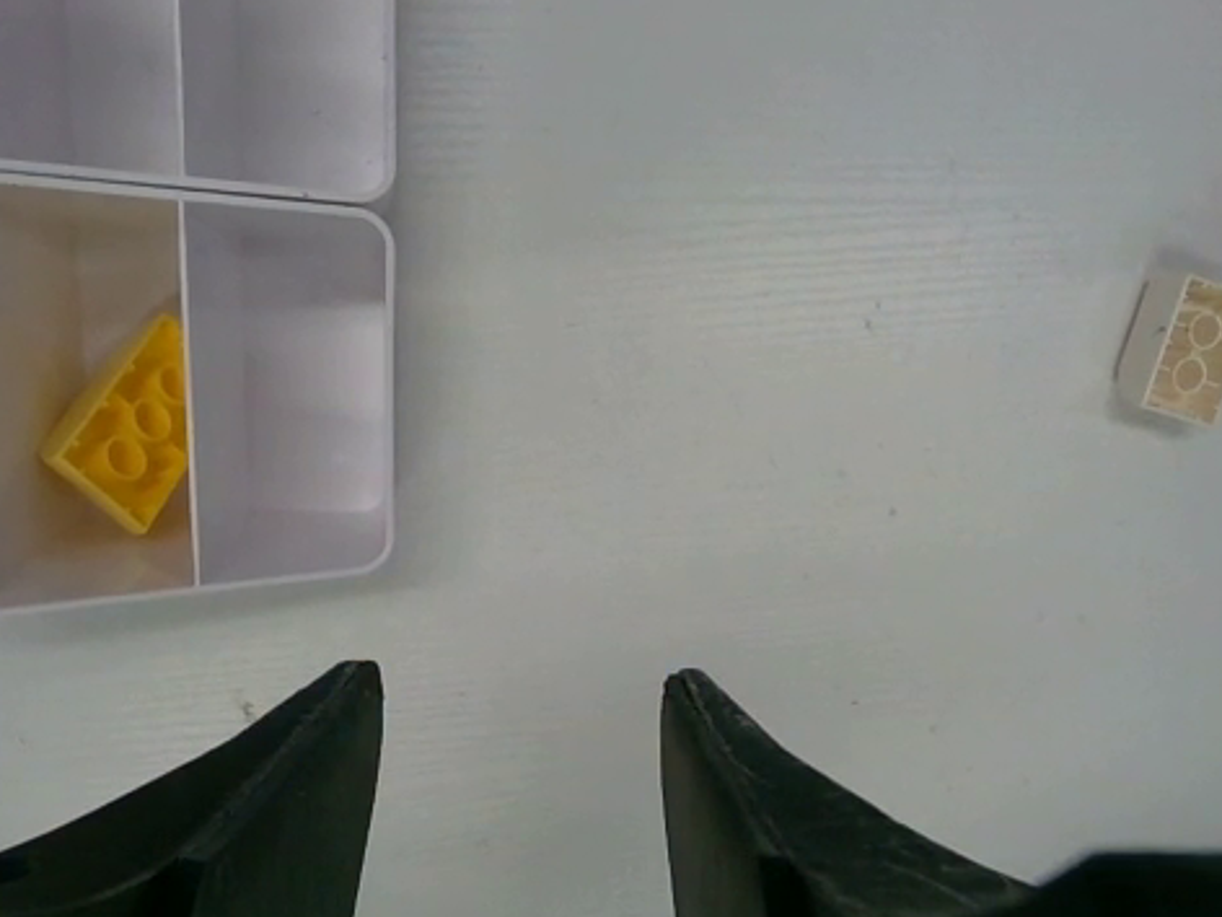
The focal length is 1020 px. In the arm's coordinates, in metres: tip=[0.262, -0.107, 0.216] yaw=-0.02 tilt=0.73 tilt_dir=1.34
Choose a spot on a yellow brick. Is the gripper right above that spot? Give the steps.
Yellow brick: pixel (122, 420)
Where the gripper would land: (429, 518)
Offset right in the picture ≈ -0.089 m
Offset up in the picture ≈ 0.034 m
Picture right, in the arm's axes = (cos(yaw), sin(yaw)) = (cos(-0.02), sin(-0.02)) = (1.000, -0.020)
Picture up, in the arm's axes = (-sin(yaw), cos(yaw)) = (0.020, 1.000)
Move = offset right · picture right + offset up · picture up = -0.089 · (1.000, -0.020) + 0.034 · (0.020, 1.000) = (-0.088, 0.036) m
Goal = tip + move = (0.262, -0.107) + (-0.088, 0.036) = (0.174, -0.071) m
Distance to move = √((-0.088)² + 0.036²) = 0.095 m
Lined up (within 0.02 m)? 0.095 ≥ 0.02, so no
